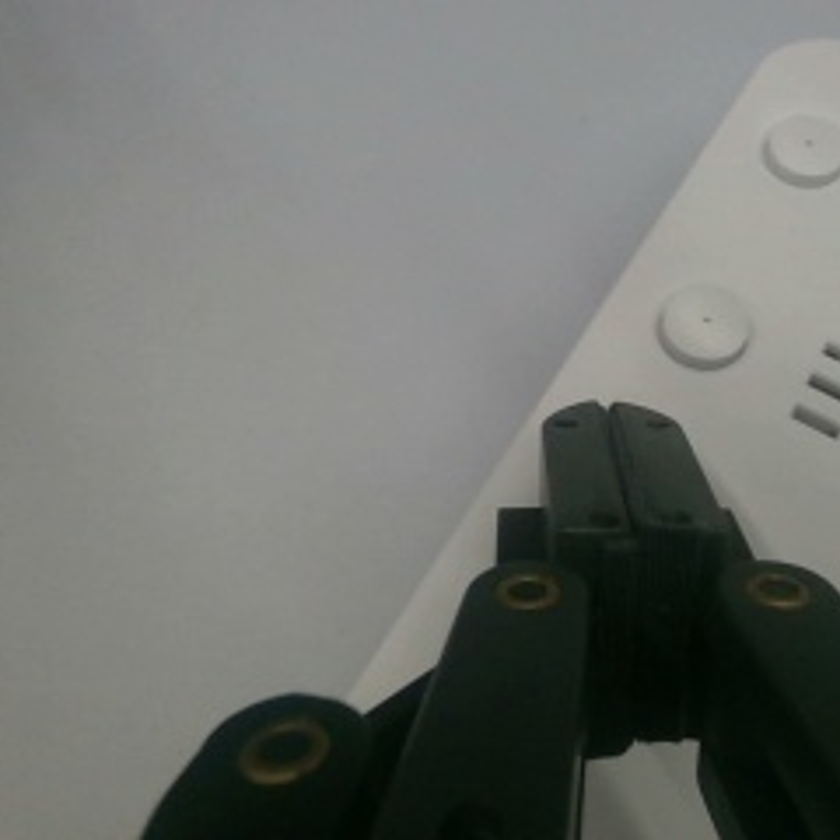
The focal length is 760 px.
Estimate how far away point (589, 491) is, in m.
0.079
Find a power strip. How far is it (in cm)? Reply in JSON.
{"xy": [834, 316], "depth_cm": 12.4}
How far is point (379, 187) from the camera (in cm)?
17.8
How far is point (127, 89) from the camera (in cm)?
19.2
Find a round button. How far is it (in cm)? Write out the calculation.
Pixel: (705, 327)
Opposite edges: (659, 329), (750, 329)
Apparent size = 750 - 659 = 91 px
Actual size ~ 1.4 cm
Depth = focal length * actual size / apparent size = 760 * 1.4 / 91 = 11.7 cm
